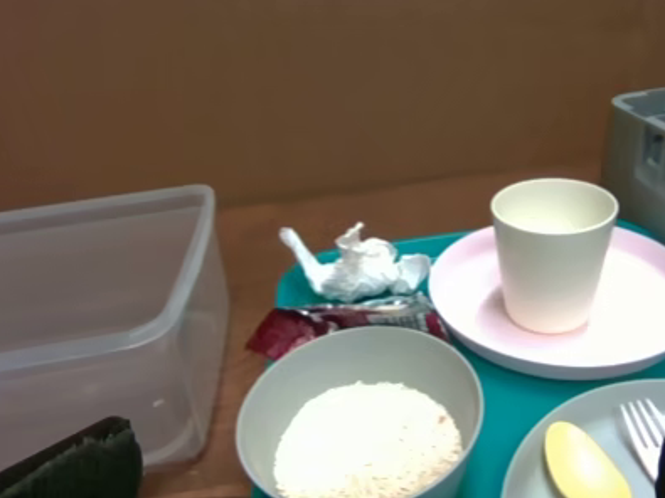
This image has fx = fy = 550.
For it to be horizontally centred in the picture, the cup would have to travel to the left.
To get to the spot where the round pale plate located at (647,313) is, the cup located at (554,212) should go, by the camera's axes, 0.065 m right, 0.068 m down and 0.004 m forward.
